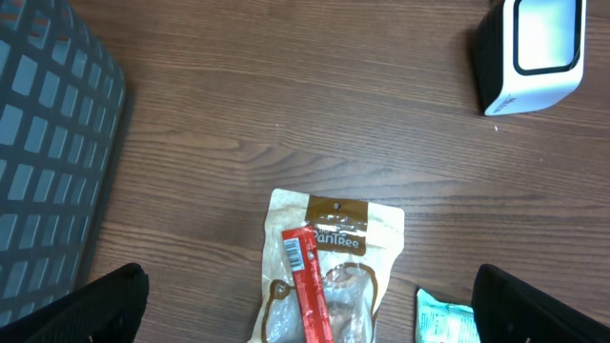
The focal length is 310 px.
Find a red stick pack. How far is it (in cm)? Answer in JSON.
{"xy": [299, 237], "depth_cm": 32.6}
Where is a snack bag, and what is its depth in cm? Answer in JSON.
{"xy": [358, 227], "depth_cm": 34.1}
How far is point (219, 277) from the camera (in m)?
0.348
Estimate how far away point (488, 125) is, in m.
0.384
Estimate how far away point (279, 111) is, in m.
0.383
